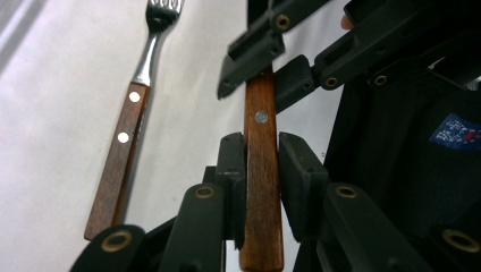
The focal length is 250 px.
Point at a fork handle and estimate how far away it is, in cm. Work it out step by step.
Location: (107, 212)
Endpoints: (107, 159), (131, 166)
Span in the image = sqrt((131 - 107)^2 + (166 - 159)^2) = 25 px
Physical span: about 1.4 cm
Depth = focal length * physical span / span in the image = 250 * 1.4 / 25 = 14.0 cm
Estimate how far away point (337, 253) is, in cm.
6.1
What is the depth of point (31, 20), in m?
0.17
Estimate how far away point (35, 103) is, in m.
0.16
